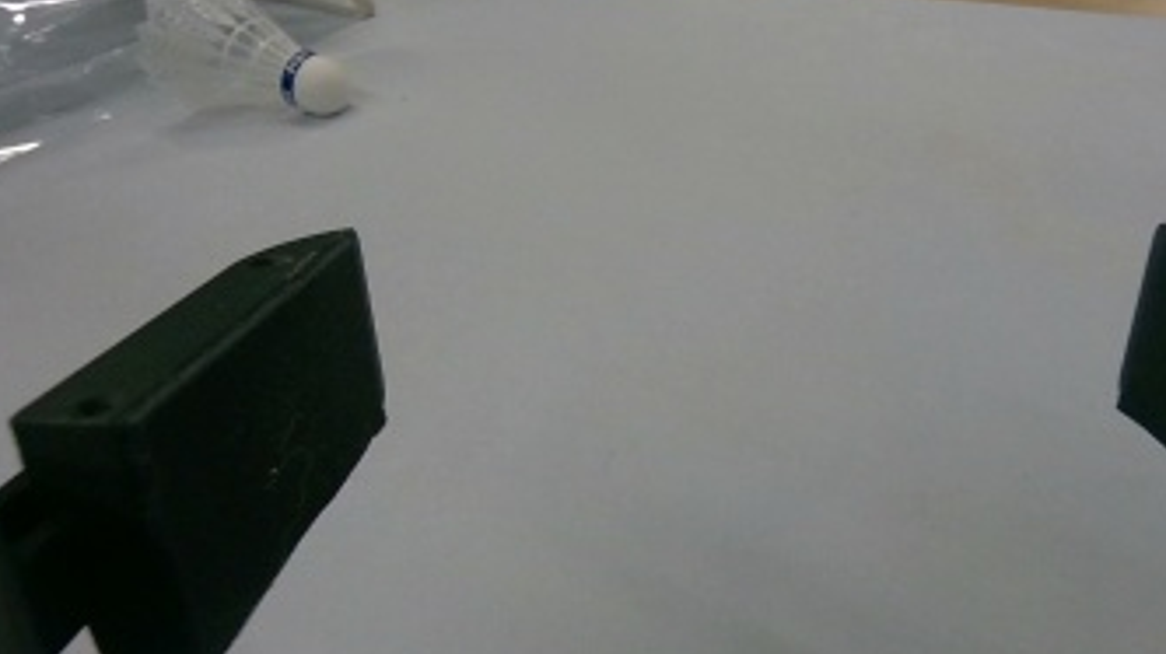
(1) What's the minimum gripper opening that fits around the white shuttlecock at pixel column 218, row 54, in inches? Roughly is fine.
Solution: Approximately 2 inches
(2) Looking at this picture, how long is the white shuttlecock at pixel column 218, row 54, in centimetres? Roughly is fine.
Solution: Approximately 9 centimetres
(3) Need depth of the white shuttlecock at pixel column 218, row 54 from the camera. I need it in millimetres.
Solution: Approximately 329 millimetres
